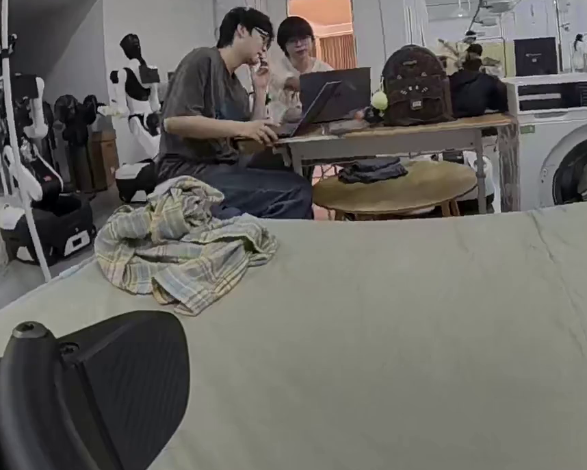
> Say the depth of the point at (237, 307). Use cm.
63 centimeters
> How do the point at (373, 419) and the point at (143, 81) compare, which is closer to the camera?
the point at (373, 419)
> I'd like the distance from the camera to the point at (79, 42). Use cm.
414 centimeters
